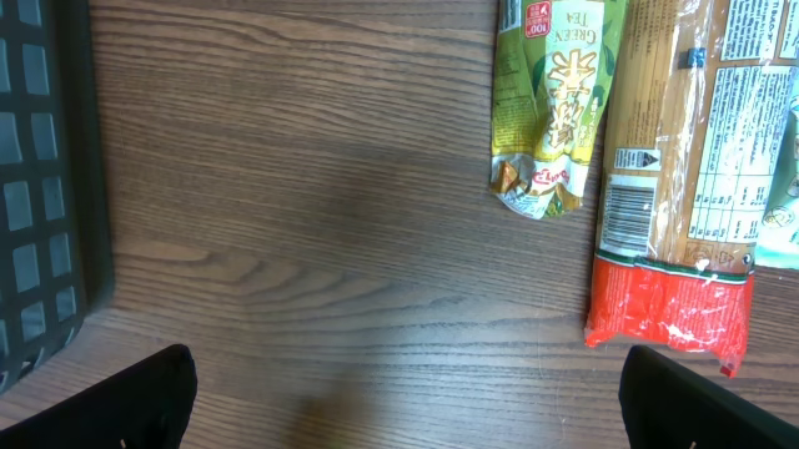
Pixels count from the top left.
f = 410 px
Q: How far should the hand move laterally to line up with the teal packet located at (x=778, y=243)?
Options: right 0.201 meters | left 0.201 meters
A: right 0.201 meters
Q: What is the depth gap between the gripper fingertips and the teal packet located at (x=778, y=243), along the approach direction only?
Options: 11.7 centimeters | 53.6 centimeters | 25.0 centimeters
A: 11.7 centimeters
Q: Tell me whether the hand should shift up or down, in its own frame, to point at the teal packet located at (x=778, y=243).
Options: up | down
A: down
